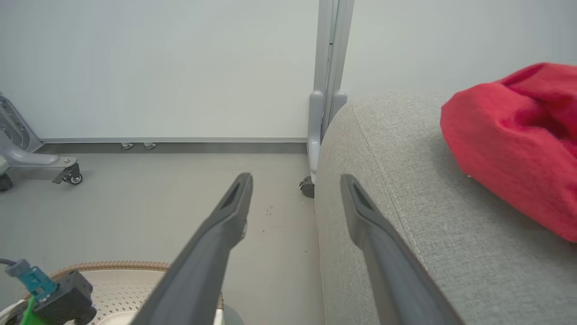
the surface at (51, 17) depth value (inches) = 20.0
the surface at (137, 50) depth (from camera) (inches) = 22.3
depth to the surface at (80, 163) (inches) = 29.8
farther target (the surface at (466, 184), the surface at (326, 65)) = surface at (326, 65)
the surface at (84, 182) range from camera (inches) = 27.0
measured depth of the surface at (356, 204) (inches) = 3.5
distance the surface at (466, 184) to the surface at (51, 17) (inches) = 35.1
